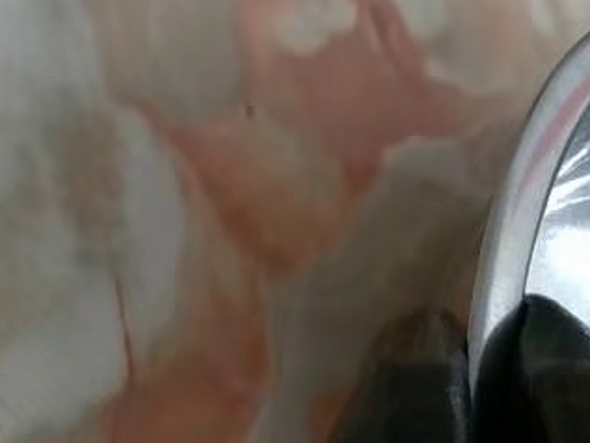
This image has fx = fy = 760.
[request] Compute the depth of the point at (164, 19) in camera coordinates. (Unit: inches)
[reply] Its depth is about 5.4 in.
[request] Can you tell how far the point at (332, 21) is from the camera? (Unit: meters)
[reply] 0.159 m or so.
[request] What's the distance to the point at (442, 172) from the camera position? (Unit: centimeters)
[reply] I'd estimate 16.6 cm.
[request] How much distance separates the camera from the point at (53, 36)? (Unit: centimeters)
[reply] Somewhere near 12.7 cm.
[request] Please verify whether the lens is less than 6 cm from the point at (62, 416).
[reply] no
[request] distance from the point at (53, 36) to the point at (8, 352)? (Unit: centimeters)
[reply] Looks like 4.9 cm.
